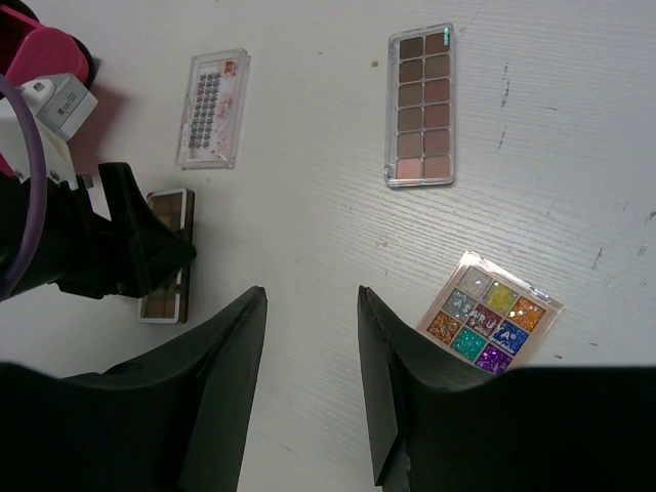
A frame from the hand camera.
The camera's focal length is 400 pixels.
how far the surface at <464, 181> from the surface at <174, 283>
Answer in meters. Around 0.271 meters, point to point.
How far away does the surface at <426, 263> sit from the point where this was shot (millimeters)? I'd estimate 299 millimeters.
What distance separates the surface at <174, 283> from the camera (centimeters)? Maybe 37.7 centimeters.
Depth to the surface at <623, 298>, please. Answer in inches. It's 9.8 inches away.
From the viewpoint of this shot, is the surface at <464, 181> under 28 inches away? yes
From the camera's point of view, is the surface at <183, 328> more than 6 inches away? yes
